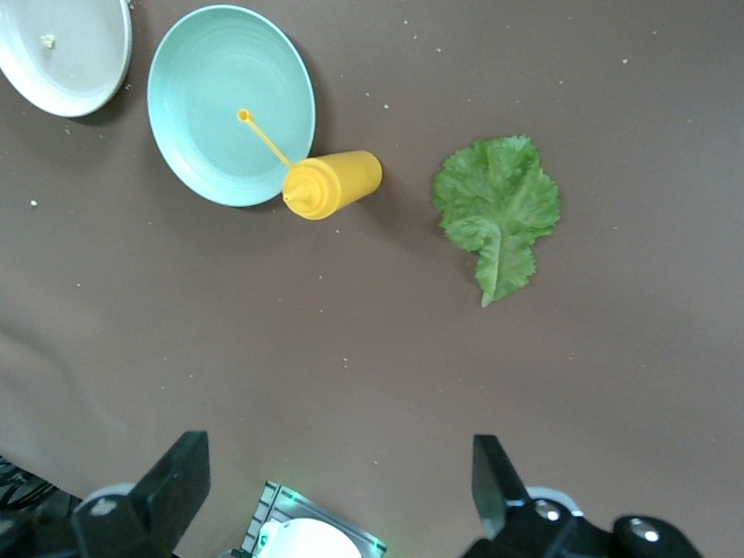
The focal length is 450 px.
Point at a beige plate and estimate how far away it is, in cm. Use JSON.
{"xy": [80, 70], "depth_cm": 52.3}
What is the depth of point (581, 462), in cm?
51.4
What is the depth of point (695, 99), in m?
0.381
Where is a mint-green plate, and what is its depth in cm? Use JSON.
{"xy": [197, 151], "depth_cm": 51.6}
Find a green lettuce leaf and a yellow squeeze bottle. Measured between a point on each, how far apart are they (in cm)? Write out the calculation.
Green lettuce leaf: at (496, 208), depth ≈ 44.6 cm
Yellow squeeze bottle: at (336, 184), depth ≈ 34.9 cm
Difference across the image ≈ 15.1 cm
Depth difference = 44.6 - 34.9 = 9.7 cm
Straight-line distance = √(difference across the image² + depth difference²) = √(15.1² + 9.7²) = 17.9 cm
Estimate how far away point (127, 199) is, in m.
0.570
